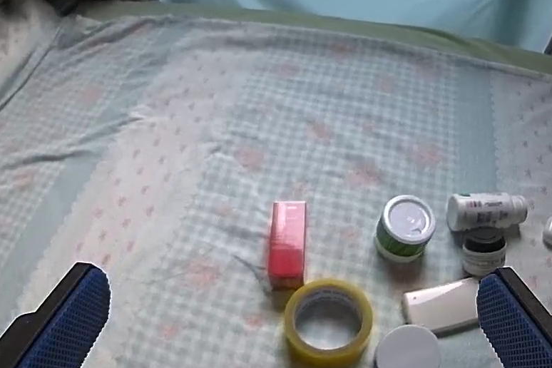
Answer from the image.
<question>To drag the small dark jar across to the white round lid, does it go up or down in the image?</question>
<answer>down</answer>
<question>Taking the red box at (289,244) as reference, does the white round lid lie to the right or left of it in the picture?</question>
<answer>right</answer>
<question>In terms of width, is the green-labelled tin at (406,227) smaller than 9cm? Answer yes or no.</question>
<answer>Yes</answer>
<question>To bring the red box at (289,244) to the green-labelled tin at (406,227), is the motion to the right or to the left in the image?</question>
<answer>right</answer>
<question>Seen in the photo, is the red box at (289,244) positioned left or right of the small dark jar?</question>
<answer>left</answer>
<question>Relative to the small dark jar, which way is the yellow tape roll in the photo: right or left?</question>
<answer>left</answer>
